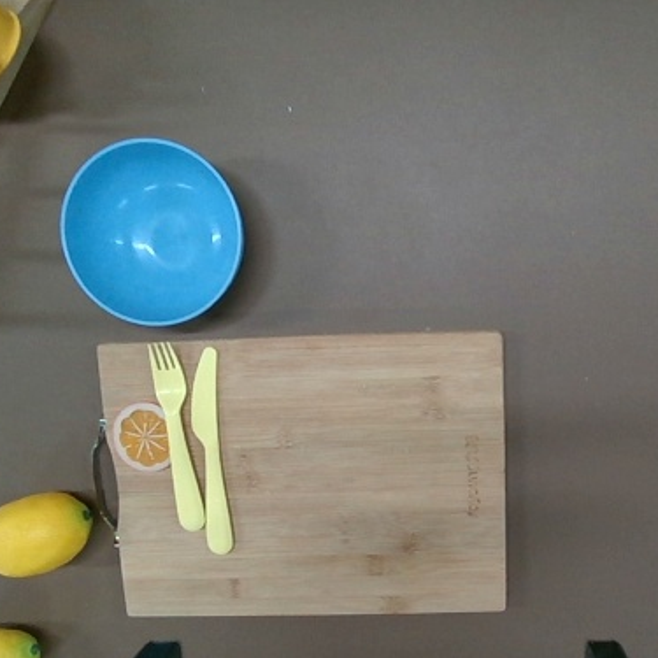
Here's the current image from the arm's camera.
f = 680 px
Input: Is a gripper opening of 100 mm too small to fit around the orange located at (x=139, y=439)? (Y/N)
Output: N
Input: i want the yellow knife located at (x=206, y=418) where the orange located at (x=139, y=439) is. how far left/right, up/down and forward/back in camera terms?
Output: 56 mm left, then 17 mm down, then 3 mm forward
